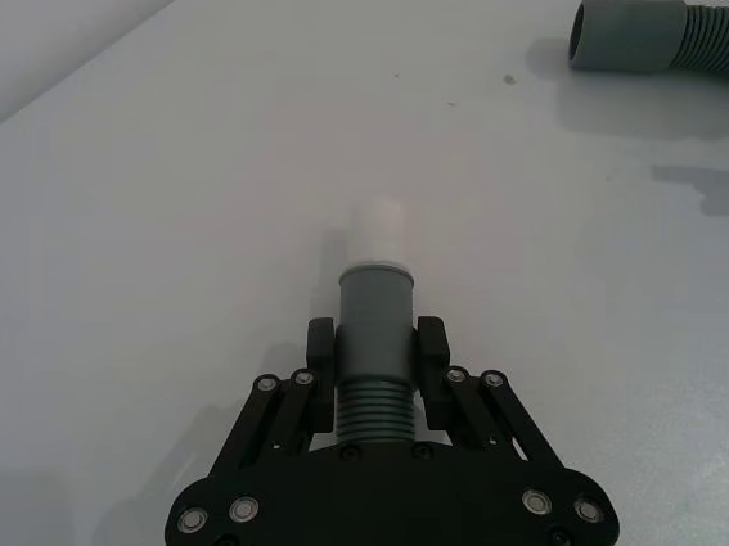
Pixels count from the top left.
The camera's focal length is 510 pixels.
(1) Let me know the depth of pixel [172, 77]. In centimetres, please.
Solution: 19.5 cm
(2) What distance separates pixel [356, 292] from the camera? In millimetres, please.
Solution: 157 mm
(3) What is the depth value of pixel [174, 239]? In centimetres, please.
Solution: 16.3 cm
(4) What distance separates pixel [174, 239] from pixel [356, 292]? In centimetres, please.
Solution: 6.2 cm
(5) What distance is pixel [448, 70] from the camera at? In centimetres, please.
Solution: 21.4 cm
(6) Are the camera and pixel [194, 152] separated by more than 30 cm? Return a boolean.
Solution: false
